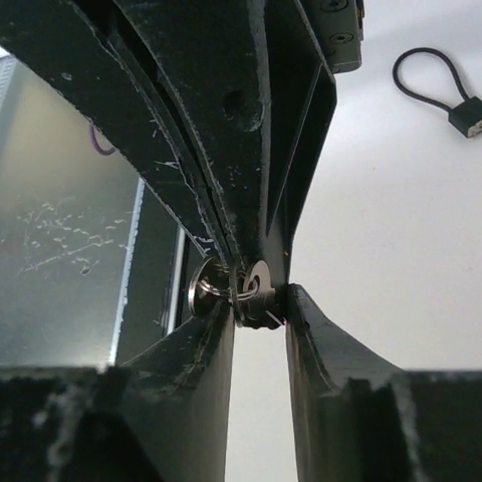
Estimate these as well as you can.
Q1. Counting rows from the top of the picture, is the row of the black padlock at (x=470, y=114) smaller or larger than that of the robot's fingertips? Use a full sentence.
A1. The row number is smaller for the black padlock at (x=470, y=114).

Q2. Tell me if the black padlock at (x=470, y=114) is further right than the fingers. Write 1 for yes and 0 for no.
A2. 1

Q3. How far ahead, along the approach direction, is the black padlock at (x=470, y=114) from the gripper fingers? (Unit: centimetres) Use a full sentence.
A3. The forward distance from the fingertips along the approach axis to the black padlock at (x=470, y=114) is 28.7 centimetres.

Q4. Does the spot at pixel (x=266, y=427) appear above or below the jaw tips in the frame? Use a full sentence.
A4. In the frame, the spot at pixel (x=266, y=427) is below the jaw tips.

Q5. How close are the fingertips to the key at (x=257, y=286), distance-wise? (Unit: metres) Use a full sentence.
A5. Measured at the fingertips, my distance to the key at (x=257, y=286) is 0.025 metres.

